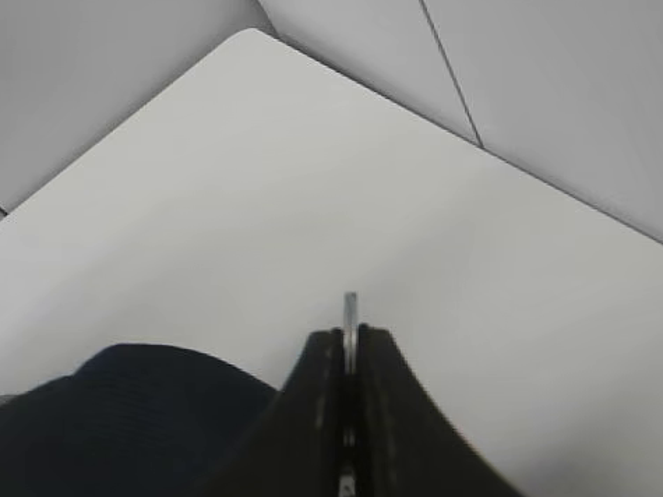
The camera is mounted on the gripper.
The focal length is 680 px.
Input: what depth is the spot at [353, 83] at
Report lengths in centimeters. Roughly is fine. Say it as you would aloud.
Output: Sixty centimetres
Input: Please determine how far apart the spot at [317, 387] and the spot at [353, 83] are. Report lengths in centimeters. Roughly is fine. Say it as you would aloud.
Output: Fifty-three centimetres
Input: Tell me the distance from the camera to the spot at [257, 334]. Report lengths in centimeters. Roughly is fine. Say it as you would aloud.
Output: Forty-six centimetres
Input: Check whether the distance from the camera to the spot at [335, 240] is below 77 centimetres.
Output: Yes
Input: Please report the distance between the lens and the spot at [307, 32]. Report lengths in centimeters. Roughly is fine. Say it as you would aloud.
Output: Sixty-seven centimetres
